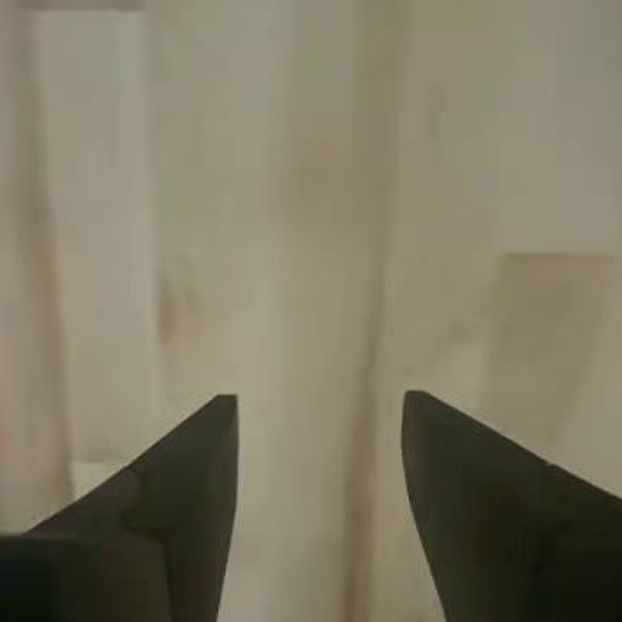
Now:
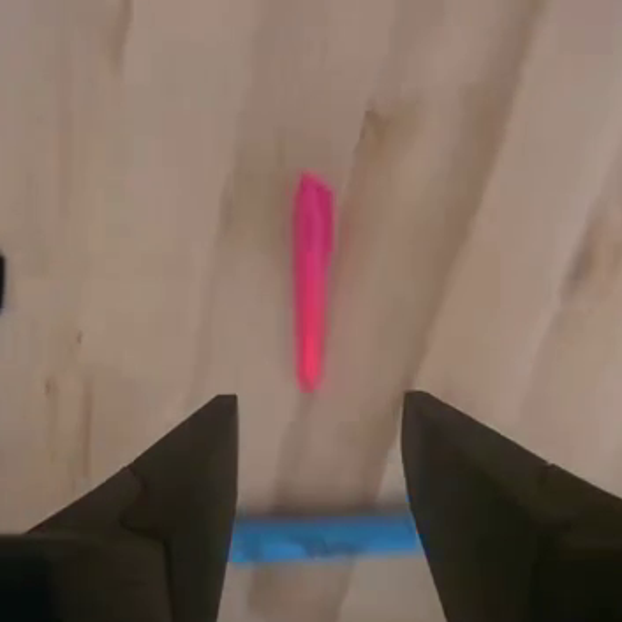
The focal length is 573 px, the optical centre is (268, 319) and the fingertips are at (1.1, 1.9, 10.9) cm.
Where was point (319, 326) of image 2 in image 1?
out of view
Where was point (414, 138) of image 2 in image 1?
out of view
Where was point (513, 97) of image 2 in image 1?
[49, 186]
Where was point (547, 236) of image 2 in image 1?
[127, 295]
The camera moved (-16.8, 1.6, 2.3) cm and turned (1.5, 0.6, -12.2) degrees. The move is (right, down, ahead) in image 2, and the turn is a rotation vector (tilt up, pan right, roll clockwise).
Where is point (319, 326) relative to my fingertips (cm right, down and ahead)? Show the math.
In image 1: out of view, so can't triangulate
Depth ~ 23.1 cm
Right of the camera = (x - centre x) * depth / focal length = (319 - 268) * 23.1 / 573 = 2.1 cm
Down from the camera = (y - centre y) * depth / focal length = (326 - 319) * 23.1 / 573 = 0.3 cm
From the fingertips = (right, down, depth) - fingertips = (2.1, 0.3, 23.1) - (1.1, 1.9, 10.9) = (1.0, -1.6, 12.2) cm
Is that point where the fingertips would close? no
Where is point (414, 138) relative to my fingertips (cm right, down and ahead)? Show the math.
In image 1: out of view, so can't triangulate
Depth ~ 21.4 cm
Right of the camera = (x - centre x) * depth / focal length = (414 - 268) * 21.4 / 573 = 5.5 cm
Down from the camera = (y - centre y) * depth / focal length = (138 - 319) * 21.4 / 573 = -6.8 cm
From the fingertips = (right, down, depth) - fingertips = (5.5, -6.8, 21.4) - (1.1, 1.9, 10.9) = (4.4, -8.7, 10.5) cm
Is that point where the fingertips would close? no
